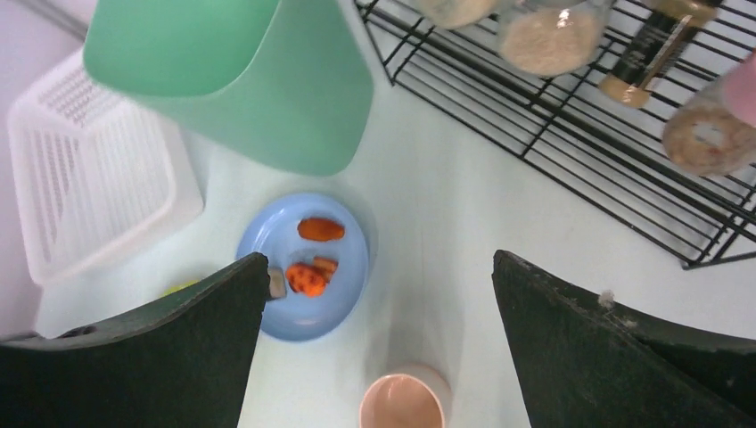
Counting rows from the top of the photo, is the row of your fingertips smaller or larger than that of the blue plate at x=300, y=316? The row number is smaller for the fingertips.
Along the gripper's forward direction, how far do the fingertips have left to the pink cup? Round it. I'd say 0.04 meters.
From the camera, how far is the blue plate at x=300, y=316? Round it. The blue plate sits about 0.52 meters away.
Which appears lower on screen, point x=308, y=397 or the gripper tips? In the photo, point x=308, y=397 appears lower than the gripper tips.
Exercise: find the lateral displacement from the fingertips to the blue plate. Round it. It's 0.11 meters to the left.
